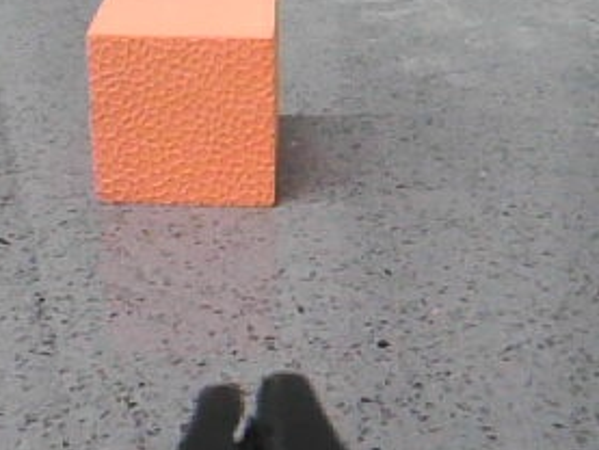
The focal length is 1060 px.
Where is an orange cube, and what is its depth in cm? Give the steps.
Position in the image: (182, 53)
Edge pixels: (91, 94), (277, 94)
Apparent span = 277 - 91 = 186 px
Physical span ≈ 5.9 cm
Distance from the camera = focal length · physical span / apparent span = 1060 · 5.9 / 186 = 33.6 cm
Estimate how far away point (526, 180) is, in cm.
37.0
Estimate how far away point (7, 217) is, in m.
0.347
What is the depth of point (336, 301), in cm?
30.0
